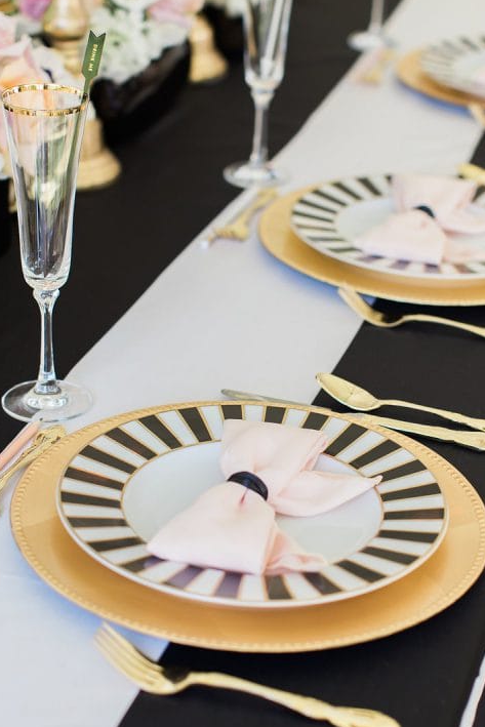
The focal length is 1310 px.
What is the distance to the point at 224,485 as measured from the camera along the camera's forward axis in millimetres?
849

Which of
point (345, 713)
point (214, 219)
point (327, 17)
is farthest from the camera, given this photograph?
point (327, 17)

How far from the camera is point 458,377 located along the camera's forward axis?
3.67 feet

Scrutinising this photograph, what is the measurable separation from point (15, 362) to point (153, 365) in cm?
12

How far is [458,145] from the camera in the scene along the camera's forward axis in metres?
1.68

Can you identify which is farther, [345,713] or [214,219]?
[214,219]

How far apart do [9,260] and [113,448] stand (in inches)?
18.0

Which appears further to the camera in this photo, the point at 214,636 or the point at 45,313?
the point at 45,313

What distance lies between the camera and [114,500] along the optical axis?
2.82ft

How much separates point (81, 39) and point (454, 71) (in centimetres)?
61

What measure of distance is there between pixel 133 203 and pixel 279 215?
182mm

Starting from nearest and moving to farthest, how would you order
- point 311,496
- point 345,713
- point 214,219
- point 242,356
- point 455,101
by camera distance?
point 345,713
point 311,496
point 242,356
point 214,219
point 455,101

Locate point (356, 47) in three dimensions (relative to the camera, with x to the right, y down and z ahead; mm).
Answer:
(183, -508, 2085)

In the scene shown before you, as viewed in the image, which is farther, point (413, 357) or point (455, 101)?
point (455, 101)

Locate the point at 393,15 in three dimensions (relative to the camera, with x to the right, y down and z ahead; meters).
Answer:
(0.26, -0.61, 2.26)

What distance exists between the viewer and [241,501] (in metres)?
0.83

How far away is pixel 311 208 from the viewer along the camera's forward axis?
1.38 metres

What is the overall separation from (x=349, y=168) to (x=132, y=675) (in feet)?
3.17

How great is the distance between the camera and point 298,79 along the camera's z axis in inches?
76.3

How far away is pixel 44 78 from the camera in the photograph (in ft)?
4.18

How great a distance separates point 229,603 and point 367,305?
0.54 meters

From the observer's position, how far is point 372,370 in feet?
3.70

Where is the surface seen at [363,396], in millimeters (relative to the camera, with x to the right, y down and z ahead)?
(98, 27, 1066)
